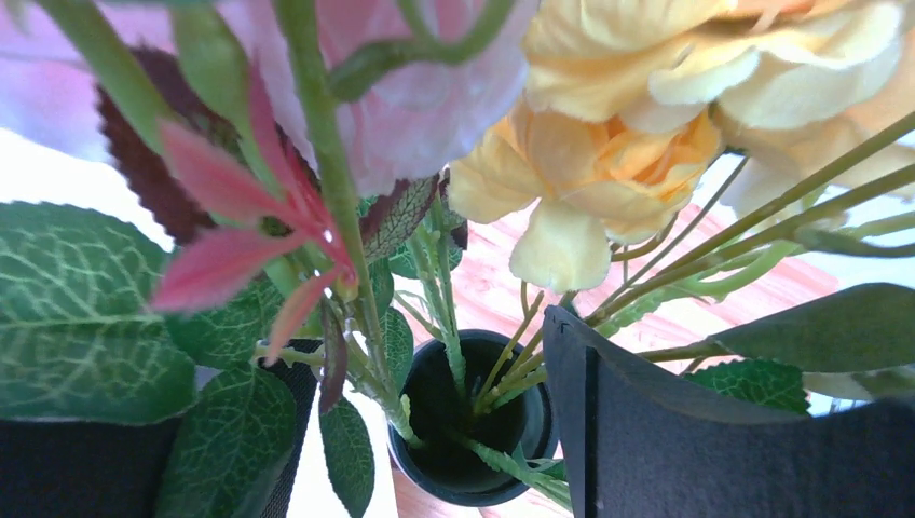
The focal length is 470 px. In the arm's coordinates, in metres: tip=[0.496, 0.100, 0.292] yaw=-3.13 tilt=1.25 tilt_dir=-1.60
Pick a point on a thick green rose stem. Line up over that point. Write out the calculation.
Thick green rose stem: at (338, 182)
Going straight down, the gripper lands at: (434, 317)
Gap right in the image ≈ -0.019 m
Gap up in the image ≈ -0.006 m, ignoring height (the point only appears above the landing spot because of the viewpoint)
Image right, in the arm's axes = (cos(yaw), sin(yaw)) = (cos(-3.13), sin(-3.13)) = (-1.000, -0.012)
Image up, in the arm's axes = (-sin(yaw), cos(yaw)) = (0.012, -1.000)
Move = gap right × image right + gap up × image up = -0.019 × (-1.000, -0.012) + (-0.006) × (0.012, -1.000) = (0.019, 0.006) m
Target = tip + move = (0.496, 0.100) + (0.019, 0.006) = (0.515, 0.106) m
Length of the move = √(0.019² + 0.006²) = 0.01992 m
Already lined up (within 0.02 m)? 0.01992 < 0.02, so yes
